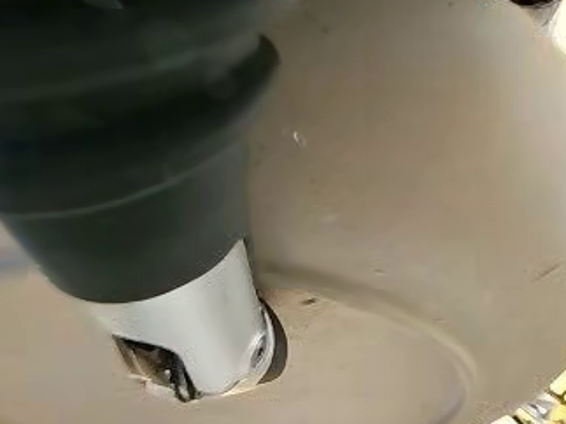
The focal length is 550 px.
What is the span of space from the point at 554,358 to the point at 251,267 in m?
0.08

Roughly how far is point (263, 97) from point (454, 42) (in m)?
0.04

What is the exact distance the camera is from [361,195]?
0.310 ft

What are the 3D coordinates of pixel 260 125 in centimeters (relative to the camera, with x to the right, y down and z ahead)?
(-0.4, -1.4, 9.1)

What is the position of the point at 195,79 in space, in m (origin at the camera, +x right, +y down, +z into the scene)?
(-0.009, -0.014, 0.060)

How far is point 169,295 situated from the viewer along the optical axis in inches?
3.14

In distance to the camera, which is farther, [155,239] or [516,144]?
[516,144]

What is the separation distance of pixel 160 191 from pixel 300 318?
60mm

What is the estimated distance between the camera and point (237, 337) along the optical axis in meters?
0.09

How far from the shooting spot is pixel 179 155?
6.2 cm

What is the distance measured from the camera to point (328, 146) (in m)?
0.09

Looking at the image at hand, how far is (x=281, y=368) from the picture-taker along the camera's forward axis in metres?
0.13

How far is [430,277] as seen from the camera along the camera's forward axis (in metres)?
0.10

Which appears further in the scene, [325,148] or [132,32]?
[325,148]

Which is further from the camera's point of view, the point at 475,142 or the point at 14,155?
the point at 475,142

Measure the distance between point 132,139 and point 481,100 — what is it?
6.1cm

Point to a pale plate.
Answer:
(452, 207)

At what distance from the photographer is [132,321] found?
0.08 meters
